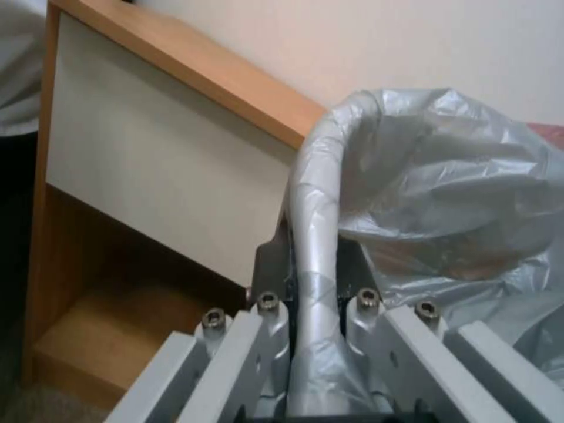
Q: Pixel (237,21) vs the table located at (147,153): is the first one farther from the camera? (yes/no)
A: Yes
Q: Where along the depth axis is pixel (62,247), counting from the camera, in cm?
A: 42.5 centimetres
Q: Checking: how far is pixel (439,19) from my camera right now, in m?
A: 0.567 metres
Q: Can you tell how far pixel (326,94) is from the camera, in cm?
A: 62.2 centimetres
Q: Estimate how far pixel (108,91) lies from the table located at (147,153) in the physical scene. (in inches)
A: 2.5 inches
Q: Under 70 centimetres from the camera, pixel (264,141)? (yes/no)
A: Yes
